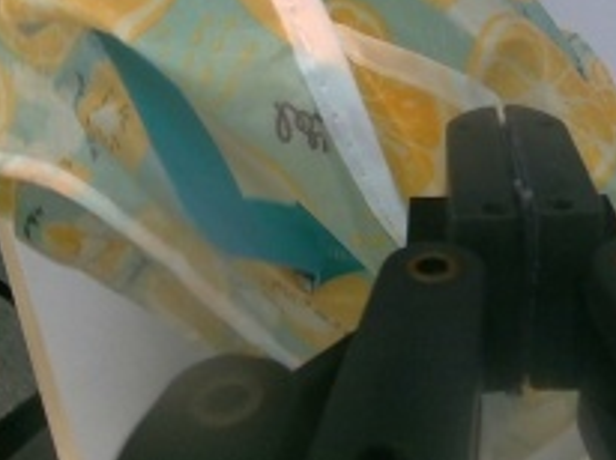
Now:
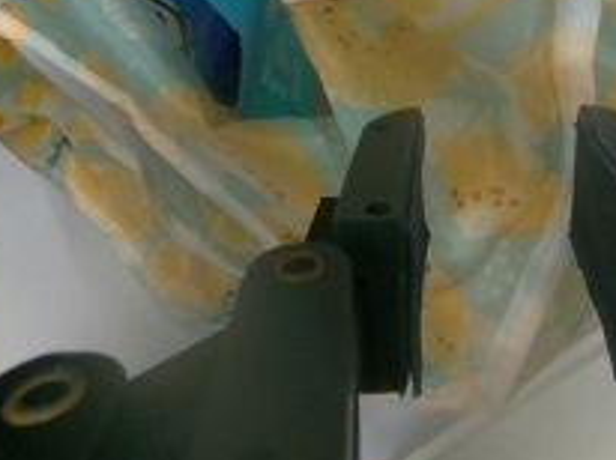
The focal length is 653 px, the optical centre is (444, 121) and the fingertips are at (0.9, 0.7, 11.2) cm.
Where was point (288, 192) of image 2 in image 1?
[342, 321]
